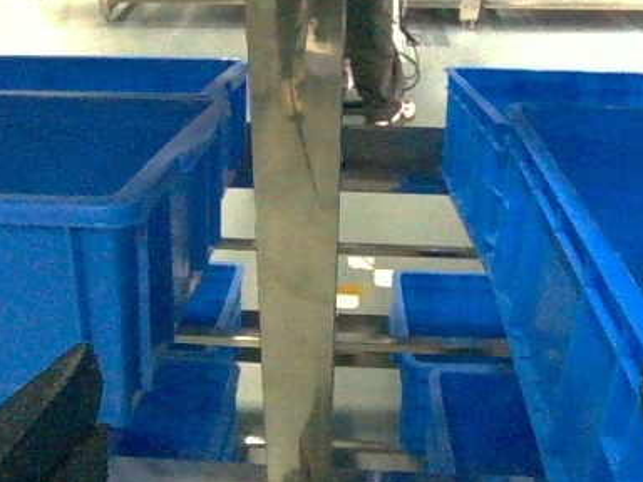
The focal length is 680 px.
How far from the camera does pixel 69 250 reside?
0.415m

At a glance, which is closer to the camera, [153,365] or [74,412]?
[74,412]

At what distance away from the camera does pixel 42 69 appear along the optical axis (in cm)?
103.8

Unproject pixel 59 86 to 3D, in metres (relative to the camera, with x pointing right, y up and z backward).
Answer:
(-0.405, 0.240, -1.034)

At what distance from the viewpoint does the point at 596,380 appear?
354 millimetres

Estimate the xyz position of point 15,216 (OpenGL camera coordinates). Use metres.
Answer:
(-0.183, 0.015, -0.406)

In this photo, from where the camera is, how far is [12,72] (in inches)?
40.90

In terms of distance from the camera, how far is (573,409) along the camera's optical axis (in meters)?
0.387

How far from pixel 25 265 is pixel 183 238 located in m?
0.156

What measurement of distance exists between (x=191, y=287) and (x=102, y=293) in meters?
0.190

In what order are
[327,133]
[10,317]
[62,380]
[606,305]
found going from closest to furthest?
[62,380] < [327,133] < [606,305] < [10,317]

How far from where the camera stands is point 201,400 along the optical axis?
0.923 metres

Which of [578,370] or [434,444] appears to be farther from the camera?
[434,444]

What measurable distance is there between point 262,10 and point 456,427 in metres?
0.855

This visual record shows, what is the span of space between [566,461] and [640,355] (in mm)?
117

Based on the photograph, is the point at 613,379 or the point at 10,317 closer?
the point at 613,379

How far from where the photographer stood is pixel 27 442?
8.0 centimetres

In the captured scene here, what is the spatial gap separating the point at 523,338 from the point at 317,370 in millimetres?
221

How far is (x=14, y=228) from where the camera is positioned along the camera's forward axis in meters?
0.416

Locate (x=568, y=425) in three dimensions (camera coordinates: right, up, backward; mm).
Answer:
(141, -106, -392)

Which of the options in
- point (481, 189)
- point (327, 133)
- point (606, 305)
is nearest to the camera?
point (327, 133)

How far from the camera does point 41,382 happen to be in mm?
89

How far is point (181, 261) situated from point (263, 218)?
0.281 m
